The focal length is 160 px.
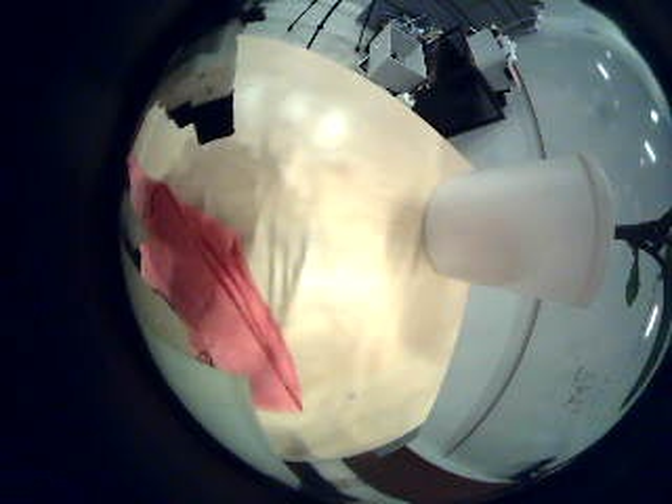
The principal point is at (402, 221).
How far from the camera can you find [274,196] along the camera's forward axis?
0.105m

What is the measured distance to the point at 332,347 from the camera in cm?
13.2

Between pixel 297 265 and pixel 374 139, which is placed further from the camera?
pixel 374 139

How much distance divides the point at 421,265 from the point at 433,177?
0.132 metres

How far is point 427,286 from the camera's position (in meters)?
0.226

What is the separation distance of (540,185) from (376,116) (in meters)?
0.191

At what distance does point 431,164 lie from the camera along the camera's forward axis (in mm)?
230

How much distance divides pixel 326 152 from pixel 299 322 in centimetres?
16.2

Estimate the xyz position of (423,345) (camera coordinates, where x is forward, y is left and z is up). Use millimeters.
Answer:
(226, -34, -212)

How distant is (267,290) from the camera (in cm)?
9.9

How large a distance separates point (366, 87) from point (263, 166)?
0.150 metres

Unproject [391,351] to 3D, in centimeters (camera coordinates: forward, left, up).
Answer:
(18.3, 1.6, -18.3)

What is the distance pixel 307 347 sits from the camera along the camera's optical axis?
115 millimetres

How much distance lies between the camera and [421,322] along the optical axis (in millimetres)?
220

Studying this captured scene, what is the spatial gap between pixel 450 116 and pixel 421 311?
3.870 ft

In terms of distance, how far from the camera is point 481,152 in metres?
0.854

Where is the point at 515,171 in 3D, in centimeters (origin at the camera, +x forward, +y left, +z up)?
(14.4, -12.2, 5.5)

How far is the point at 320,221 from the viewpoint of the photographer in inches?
5.17

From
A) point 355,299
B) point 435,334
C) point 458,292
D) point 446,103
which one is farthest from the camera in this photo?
point 446,103

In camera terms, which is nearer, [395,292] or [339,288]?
[339,288]

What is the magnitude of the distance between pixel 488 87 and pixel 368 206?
932mm

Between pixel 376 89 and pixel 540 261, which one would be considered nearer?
pixel 540 261

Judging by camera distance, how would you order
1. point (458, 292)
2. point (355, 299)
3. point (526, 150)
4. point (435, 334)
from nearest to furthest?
point (355, 299) → point (435, 334) → point (458, 292) → point (526, 150)
